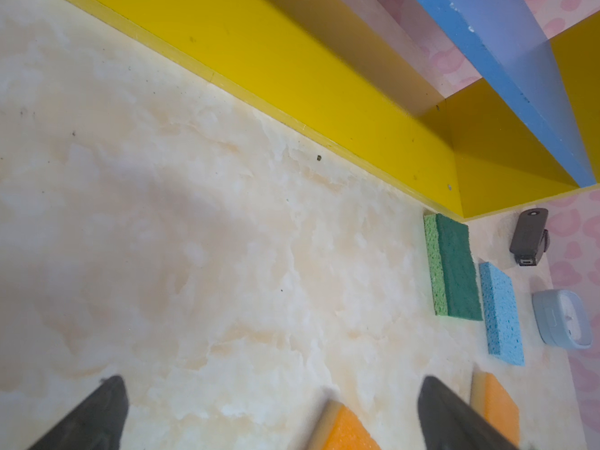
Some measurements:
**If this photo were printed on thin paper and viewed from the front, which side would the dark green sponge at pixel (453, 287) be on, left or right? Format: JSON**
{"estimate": "right"}

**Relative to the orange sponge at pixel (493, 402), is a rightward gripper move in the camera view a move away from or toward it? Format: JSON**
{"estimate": "toward"}

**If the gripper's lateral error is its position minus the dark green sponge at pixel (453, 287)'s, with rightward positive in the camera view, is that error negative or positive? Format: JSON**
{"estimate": "negative"}

